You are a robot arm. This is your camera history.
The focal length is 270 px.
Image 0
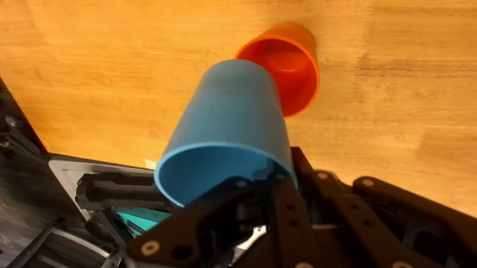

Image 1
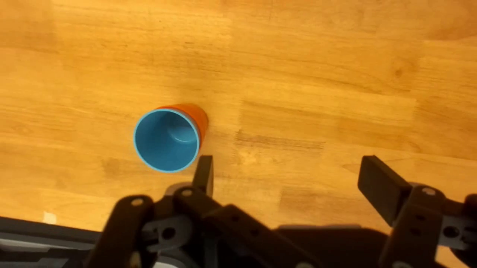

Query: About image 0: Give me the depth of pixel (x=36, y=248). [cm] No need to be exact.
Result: Approximately 185 cm.
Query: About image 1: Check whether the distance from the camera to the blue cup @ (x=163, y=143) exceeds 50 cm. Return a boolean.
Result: False
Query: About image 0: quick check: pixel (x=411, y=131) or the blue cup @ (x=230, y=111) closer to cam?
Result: The blue cup @ (x=230, y=111).
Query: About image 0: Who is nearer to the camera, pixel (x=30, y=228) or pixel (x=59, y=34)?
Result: Pixel (x=59, y=34).
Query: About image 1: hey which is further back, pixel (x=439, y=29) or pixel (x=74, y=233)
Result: Pixel (x=74, y=233).
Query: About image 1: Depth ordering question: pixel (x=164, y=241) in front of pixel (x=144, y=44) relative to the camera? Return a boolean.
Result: True
